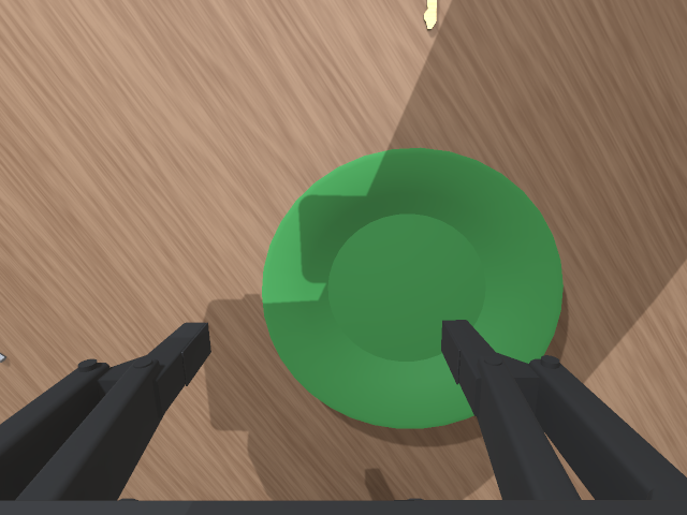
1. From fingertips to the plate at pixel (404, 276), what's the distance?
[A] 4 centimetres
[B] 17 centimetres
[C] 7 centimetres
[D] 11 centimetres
[D] 11 centimetres
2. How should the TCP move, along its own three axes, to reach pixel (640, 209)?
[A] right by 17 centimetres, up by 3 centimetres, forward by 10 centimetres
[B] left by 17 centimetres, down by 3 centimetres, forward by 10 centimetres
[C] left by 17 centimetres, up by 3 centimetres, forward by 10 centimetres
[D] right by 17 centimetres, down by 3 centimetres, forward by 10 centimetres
[A] right by 17 centimetres, up by 3 centimetres, forward by 10 centimetres
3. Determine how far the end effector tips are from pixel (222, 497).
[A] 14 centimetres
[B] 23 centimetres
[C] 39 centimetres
[B] 23 centimetres
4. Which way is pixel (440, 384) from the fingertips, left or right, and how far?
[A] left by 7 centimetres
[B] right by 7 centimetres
[B] right by 7 centimetres
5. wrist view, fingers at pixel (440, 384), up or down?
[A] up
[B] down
[B] down
